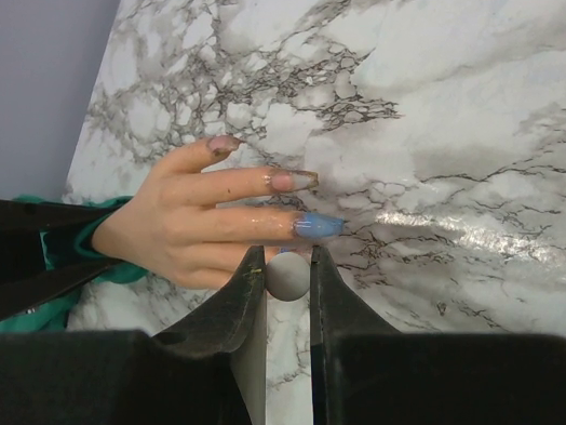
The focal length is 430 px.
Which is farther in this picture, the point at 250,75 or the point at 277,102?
the point at 250,75

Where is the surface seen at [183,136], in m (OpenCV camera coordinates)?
(-0.102, -0.077, 0.438)

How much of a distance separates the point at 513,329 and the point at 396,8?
21.1cm

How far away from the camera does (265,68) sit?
14.32 inches

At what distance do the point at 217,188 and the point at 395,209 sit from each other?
105 mm

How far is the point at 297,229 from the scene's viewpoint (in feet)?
0.63

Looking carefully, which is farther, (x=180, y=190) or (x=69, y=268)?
(x=69, y=268)

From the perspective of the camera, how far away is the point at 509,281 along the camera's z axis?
0.648ft

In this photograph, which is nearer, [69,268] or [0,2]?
[69,268]

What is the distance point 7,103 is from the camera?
2.041 feet

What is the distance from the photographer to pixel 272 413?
0.29m

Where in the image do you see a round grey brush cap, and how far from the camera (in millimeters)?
(287, 277), 137 millimeters

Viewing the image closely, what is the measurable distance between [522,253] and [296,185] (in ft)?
0.37

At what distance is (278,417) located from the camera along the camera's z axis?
283mm

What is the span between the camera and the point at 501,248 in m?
0.20

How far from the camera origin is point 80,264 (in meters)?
0.31

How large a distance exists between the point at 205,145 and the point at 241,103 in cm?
15.1

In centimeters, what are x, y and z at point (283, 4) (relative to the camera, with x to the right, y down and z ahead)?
(0.0, -18.0, 36.2)
